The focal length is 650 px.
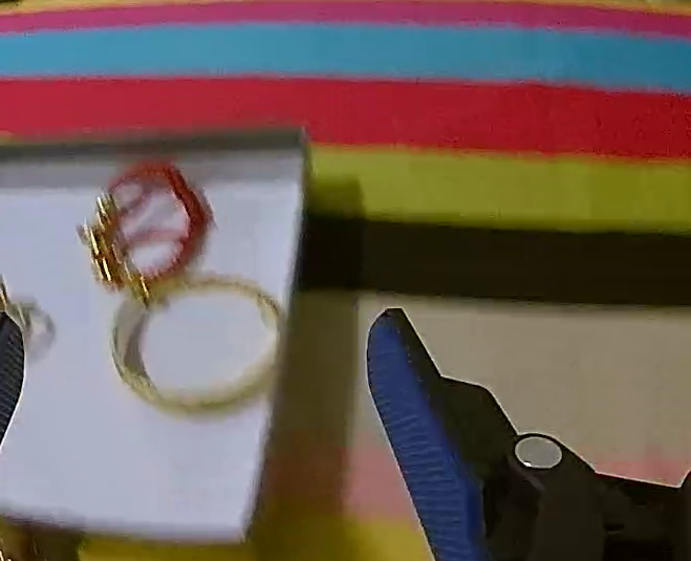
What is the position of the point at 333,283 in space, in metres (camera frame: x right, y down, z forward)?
(-0.004, 0.001, 0.247)

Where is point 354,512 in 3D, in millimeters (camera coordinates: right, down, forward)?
(5, 69, 186)

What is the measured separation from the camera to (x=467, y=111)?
31.8cm

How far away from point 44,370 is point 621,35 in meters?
0.371

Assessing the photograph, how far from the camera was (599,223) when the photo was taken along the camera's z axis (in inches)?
10.20

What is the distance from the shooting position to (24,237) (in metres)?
0.264

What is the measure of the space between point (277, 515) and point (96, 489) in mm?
57

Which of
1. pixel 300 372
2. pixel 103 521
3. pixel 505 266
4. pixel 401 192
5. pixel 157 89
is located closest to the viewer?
pixel 103 521

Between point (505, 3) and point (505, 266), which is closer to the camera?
point (505, 266)

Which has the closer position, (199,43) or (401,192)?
(401,192)

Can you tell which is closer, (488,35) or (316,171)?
(316,171)

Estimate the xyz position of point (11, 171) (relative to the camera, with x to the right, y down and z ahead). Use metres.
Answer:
(-0.160, -0.050, 0.279)

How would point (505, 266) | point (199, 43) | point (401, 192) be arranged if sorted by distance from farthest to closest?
point (199, 43) > point (401, 192) > point (505, 266)

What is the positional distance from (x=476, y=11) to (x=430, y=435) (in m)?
0.364

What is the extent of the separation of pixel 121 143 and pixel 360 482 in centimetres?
17.8

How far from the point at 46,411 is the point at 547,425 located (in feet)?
0.549

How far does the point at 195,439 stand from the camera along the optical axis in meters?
0.199

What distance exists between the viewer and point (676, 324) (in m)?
0.222

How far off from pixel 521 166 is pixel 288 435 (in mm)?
161

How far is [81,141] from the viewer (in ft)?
0.882

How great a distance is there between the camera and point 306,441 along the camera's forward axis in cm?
20.3

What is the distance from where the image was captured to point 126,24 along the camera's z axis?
0.416m

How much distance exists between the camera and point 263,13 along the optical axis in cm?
40.8
